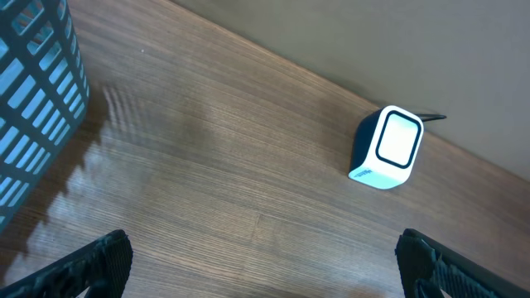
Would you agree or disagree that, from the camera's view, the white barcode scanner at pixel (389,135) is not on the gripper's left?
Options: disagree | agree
agree
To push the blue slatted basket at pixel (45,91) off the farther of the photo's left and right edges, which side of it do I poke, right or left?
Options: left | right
left
